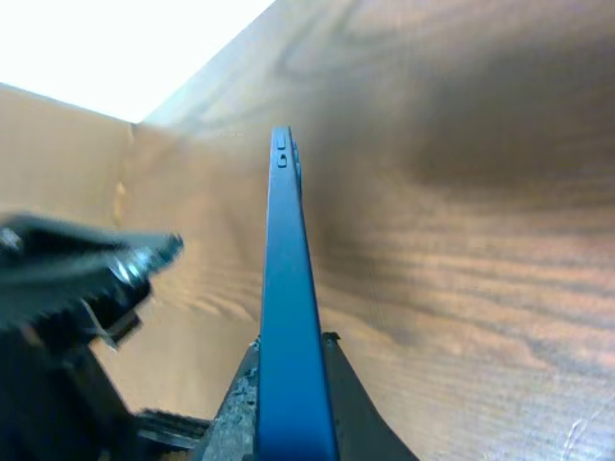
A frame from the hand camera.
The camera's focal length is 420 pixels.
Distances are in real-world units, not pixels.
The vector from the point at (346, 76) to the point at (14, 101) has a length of 664 millimetres.
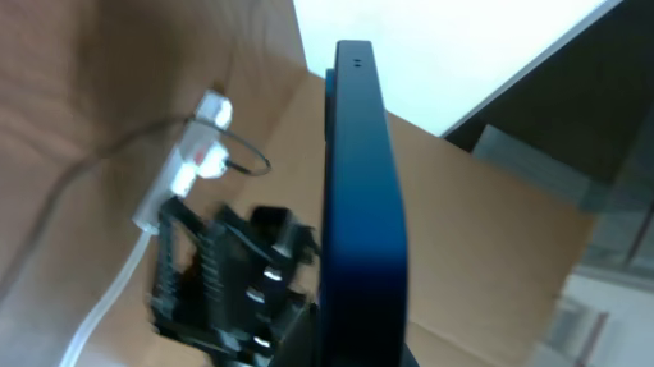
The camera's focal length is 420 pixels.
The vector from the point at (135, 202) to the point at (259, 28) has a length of 302 millimetres.
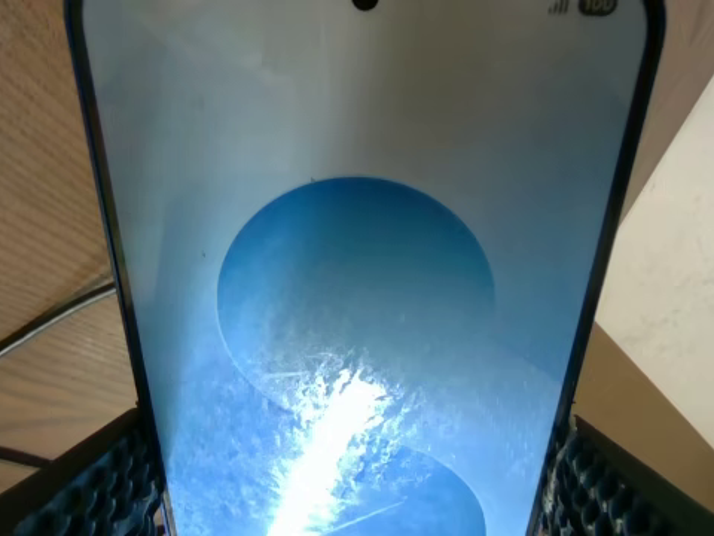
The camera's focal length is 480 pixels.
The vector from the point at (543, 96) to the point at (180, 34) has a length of 49 millimetres.
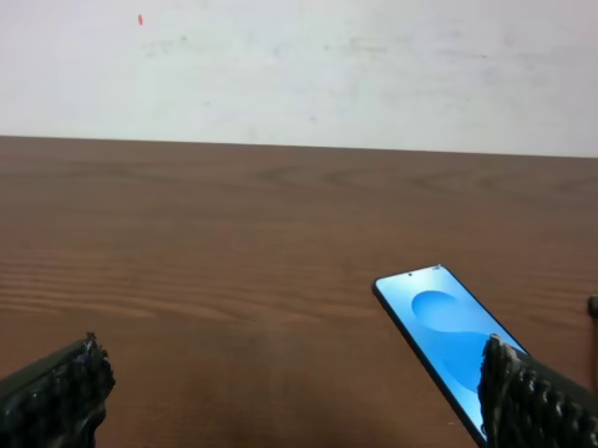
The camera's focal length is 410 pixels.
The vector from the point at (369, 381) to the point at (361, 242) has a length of 163 millimetres.
